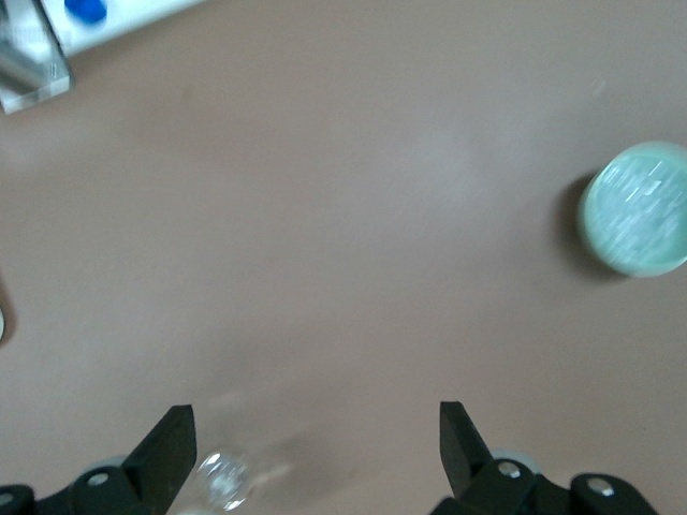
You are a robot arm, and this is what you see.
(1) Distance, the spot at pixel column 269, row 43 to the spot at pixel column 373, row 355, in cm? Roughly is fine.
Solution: Around 39cm.
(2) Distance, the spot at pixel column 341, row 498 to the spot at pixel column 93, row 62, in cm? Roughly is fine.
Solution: Around 59cm.
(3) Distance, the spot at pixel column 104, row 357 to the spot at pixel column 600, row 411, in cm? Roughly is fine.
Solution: Around 60cm.
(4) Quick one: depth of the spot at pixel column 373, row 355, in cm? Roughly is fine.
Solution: Around 49cm.
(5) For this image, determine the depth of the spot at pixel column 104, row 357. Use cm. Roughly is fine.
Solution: Around 49cm.
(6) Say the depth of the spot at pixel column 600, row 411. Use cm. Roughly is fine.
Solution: Around 50cm.
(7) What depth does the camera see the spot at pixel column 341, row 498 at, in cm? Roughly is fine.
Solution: Around 50cm.
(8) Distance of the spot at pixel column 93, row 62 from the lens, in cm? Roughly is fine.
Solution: Around 48cm.
